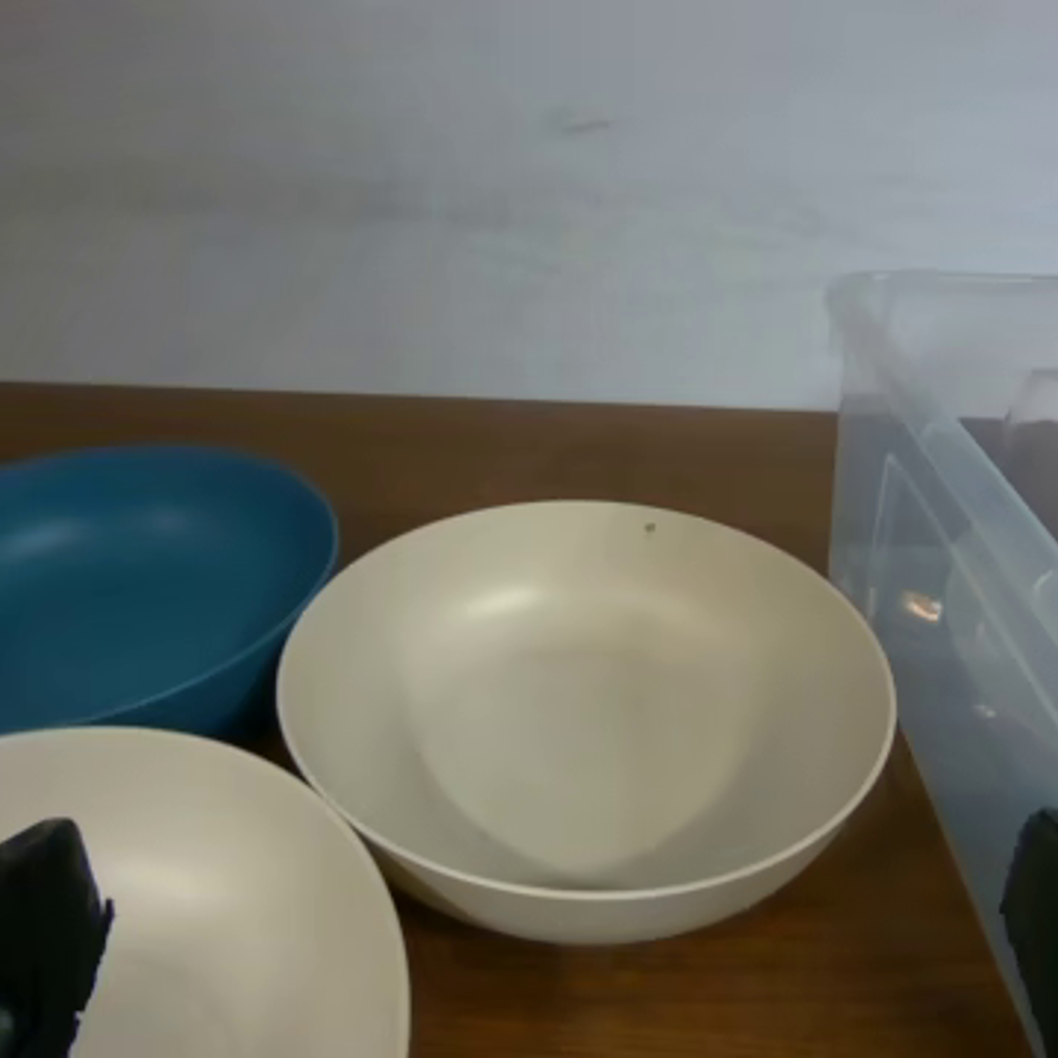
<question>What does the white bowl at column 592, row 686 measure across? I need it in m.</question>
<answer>Approximately 0.188 metres.</answer>
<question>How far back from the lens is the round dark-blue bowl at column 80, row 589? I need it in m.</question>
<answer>Approximately 0.430 metres.</answer>
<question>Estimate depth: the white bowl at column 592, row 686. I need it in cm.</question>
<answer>Approximately 38.0 centimetres.</answer>
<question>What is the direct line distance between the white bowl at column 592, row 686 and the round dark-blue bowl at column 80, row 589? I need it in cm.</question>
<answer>Approximately 23.8 centimetres.</answer>
